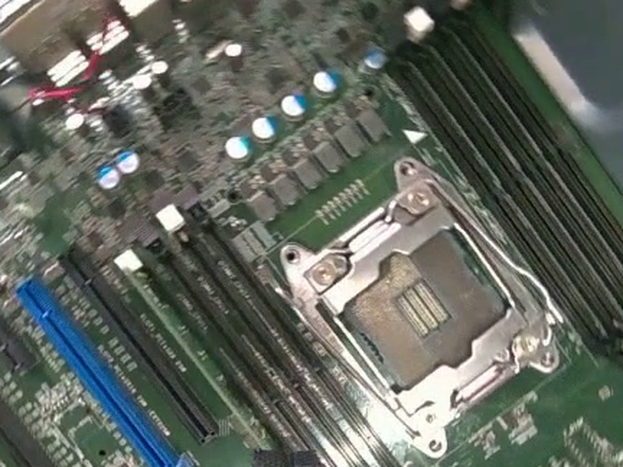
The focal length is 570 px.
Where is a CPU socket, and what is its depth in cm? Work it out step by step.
Position in the image: (429, 312)
Opposite edges: (348, 370), (494, 241)
Span in pixels = sqrt((494 - 348)^2 + (370 - 241)^2) = 195 px
Physical span ≈ 7.5 cm
Distance from the camera = focal length * physical span / span in pixels = 570 * 7.5 / 195 = 21.9 cm
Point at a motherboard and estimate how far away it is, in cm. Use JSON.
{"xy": [319, 225], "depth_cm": 22.1}
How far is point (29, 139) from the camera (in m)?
0.219
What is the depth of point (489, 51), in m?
0.216
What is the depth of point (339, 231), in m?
0.222
